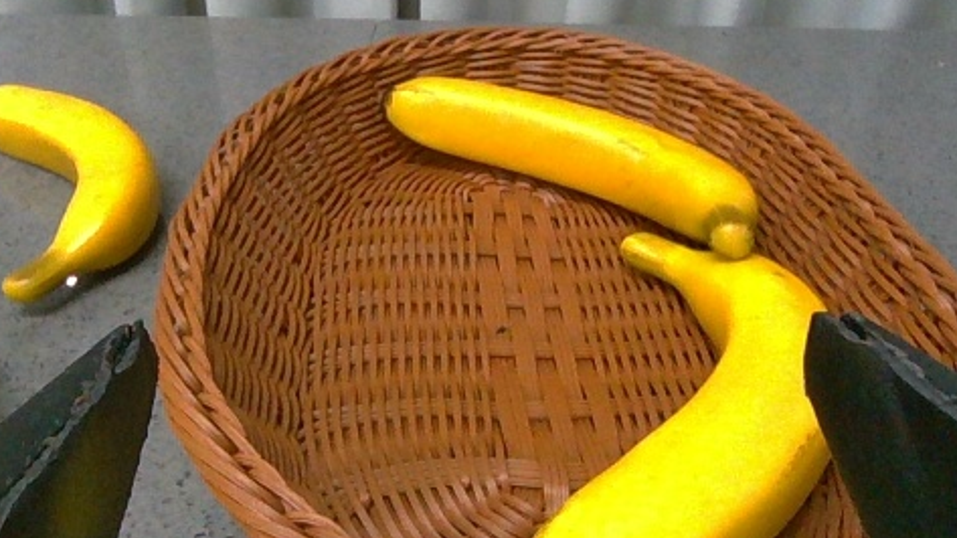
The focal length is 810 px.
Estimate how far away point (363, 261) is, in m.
0.348
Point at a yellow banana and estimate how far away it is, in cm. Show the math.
Location: (607, 156)
Opposite edges: (400, 85), (755, 216)
Apparent span = √((755 - 400)² + (216 - 85)²) = 378 px
Physical span ≈ 17.5 cm
Depth = focal length · physical span / apparent span = 810 · 17.5 / 378 = 37.5 cm
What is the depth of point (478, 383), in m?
0.288
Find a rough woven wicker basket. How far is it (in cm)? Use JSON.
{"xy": [411, 340], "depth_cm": 30.7}
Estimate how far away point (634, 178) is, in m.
0.350
